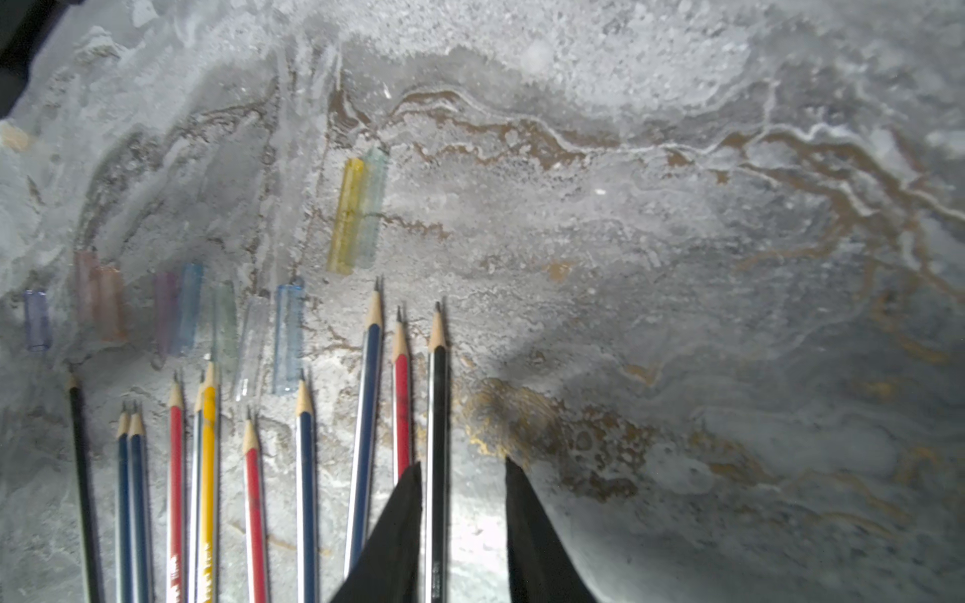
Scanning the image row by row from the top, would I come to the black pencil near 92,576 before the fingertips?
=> No.
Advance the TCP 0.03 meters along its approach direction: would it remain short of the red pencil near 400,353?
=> Yes.
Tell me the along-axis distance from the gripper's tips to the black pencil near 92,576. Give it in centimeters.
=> 5.1 centimeters.
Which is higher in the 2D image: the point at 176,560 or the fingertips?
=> The fingertips.
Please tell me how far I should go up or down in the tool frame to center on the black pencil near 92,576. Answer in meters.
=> 0.155 meters down.
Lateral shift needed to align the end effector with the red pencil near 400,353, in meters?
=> 0.028 meters left.
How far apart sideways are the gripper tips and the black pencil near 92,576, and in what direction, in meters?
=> 0.236 meters left.
